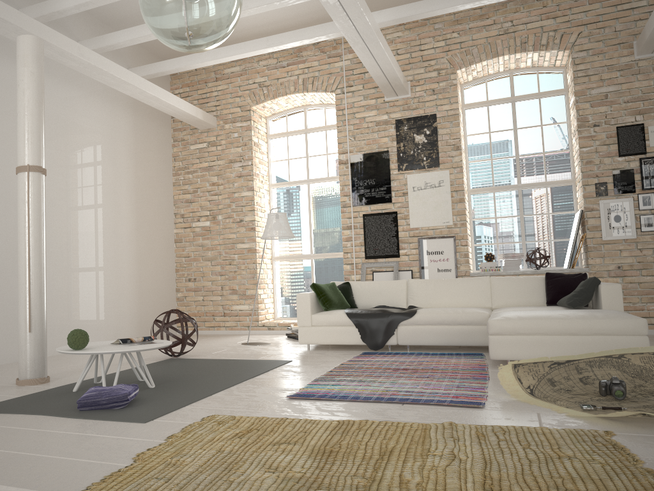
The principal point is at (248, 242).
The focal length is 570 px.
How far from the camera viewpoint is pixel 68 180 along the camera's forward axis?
24.9 ft

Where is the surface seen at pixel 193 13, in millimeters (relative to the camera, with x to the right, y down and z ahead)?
(-248, -1026, 2555)

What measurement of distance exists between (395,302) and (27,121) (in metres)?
4.58

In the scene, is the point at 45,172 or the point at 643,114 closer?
the point at 45,172

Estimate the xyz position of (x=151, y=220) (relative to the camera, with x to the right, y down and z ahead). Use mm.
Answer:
(-1595, -365, 9318)

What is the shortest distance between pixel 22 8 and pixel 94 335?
4.29m

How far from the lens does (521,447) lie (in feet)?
8.44

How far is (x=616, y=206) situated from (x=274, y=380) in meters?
5.36

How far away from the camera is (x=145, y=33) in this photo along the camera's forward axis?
7.47 meters

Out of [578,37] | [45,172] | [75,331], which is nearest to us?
[75,331]

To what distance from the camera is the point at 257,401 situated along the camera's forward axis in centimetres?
383

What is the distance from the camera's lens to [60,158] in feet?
24.6

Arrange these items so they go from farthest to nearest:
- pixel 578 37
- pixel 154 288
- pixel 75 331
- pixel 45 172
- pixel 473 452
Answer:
1. pixel 154 288
2. pixel 578 37
3. pixel 45 172
4. pixel 75 331
5. pixel 473 452

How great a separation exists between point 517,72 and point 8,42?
277 inches

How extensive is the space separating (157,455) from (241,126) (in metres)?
7.46

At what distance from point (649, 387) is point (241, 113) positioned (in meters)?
7.11

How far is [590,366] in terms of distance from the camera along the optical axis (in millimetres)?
3891

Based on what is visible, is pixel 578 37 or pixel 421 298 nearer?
pixel 421 298

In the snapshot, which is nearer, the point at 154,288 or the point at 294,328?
the point at 294,328

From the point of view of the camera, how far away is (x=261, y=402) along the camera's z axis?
12.5 feet

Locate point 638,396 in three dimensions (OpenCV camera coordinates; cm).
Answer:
(243, 96, 355)

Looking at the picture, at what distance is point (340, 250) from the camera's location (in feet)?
30.8

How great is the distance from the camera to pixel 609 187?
7.27m
